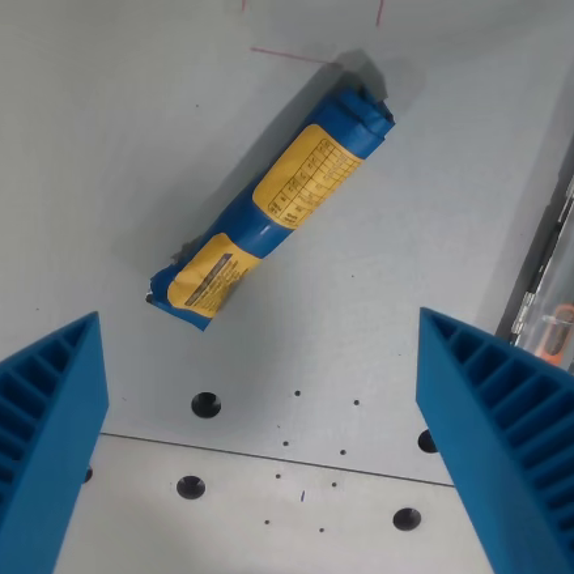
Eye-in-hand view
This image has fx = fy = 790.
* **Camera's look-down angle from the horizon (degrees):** 67
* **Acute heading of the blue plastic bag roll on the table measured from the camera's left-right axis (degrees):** 49
